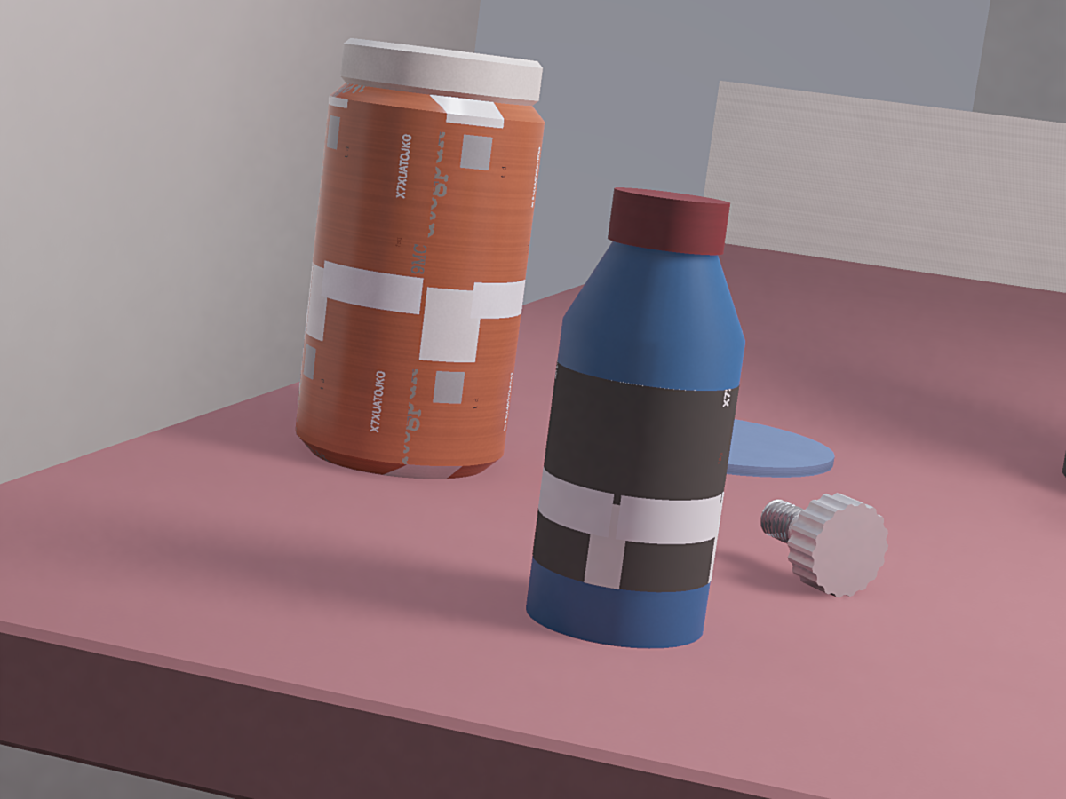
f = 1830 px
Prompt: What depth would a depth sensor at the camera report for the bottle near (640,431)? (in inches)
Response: 17.9 inches

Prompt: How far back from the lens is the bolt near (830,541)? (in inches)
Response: 20.9 inches

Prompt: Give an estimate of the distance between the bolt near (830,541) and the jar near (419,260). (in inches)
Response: 6.6 inches

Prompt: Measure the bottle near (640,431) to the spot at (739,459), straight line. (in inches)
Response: 10.0 inches

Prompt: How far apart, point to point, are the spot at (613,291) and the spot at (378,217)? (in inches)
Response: 6.4 inches

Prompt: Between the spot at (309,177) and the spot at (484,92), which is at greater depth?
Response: the spot at (309,177)

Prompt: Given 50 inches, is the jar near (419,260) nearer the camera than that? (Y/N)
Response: Y

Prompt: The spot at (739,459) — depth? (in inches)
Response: 27.7 inches

